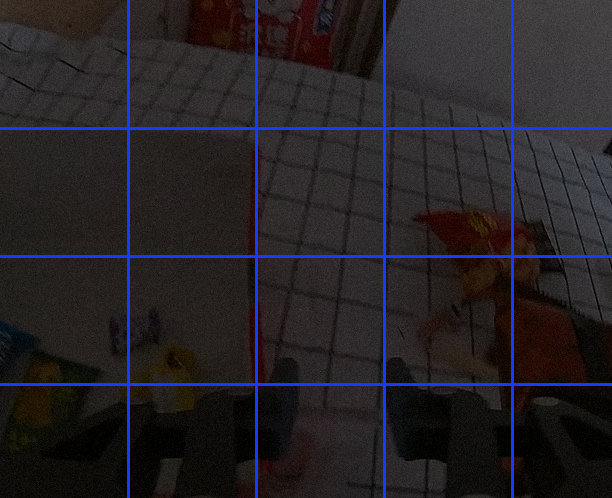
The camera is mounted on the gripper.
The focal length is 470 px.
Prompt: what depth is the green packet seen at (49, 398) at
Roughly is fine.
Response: ~26 centimeters.

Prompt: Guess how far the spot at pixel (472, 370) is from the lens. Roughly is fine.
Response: ~34 centimeters.

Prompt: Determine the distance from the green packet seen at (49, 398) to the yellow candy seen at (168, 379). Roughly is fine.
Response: ~9 centimeters.

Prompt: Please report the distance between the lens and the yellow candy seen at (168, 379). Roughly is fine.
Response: ~26 centimeters.

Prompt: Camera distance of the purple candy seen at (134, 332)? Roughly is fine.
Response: ~31 centimeters.

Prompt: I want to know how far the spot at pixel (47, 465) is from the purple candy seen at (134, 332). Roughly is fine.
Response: ~26 centimeters.

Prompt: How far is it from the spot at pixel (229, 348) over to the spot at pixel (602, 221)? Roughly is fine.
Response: ~45 centimeters.

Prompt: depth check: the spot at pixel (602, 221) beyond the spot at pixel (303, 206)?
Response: Yes.

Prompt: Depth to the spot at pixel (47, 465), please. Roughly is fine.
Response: ~6 centimeters.

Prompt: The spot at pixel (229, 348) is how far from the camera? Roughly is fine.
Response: ~32 centimeters.

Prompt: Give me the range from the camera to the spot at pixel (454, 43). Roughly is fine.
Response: ~110 centimeters.

